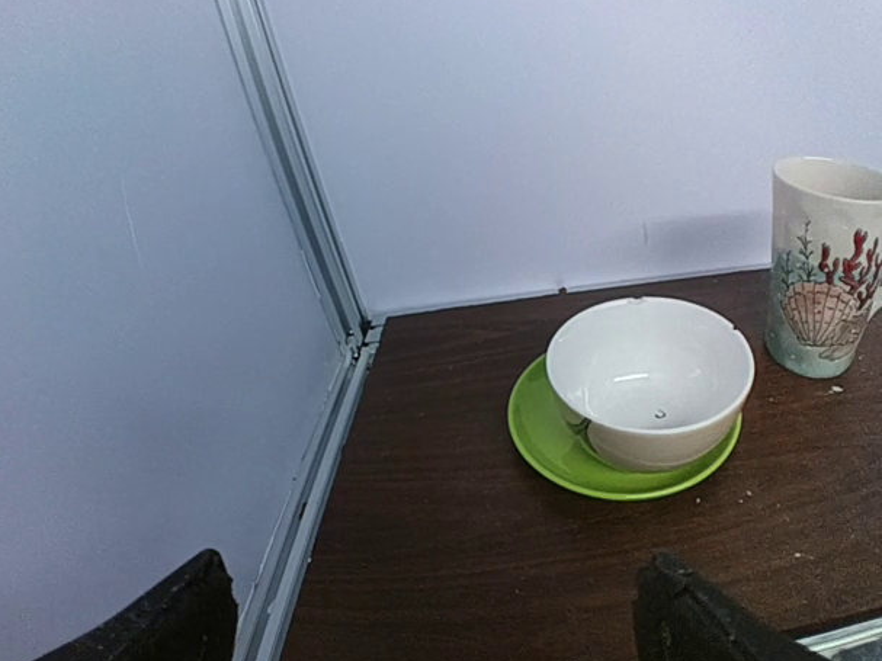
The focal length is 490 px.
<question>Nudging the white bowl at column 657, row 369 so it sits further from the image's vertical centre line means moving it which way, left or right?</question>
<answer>Right</answer>
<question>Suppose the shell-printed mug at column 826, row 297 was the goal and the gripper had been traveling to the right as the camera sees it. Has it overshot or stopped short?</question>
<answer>Stopped short</answer>
